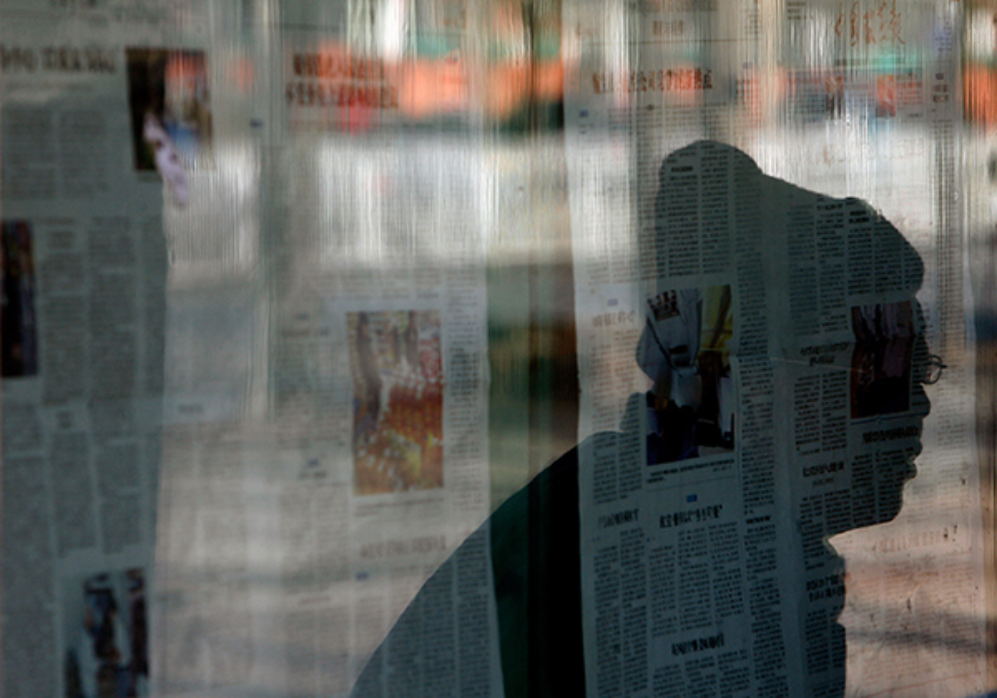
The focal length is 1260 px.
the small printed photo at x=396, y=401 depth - 880mm
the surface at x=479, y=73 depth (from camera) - 897mm
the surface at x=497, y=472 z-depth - 912mm
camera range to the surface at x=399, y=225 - 880mm
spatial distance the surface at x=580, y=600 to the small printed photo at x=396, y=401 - 211mm
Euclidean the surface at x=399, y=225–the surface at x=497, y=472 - 191mm
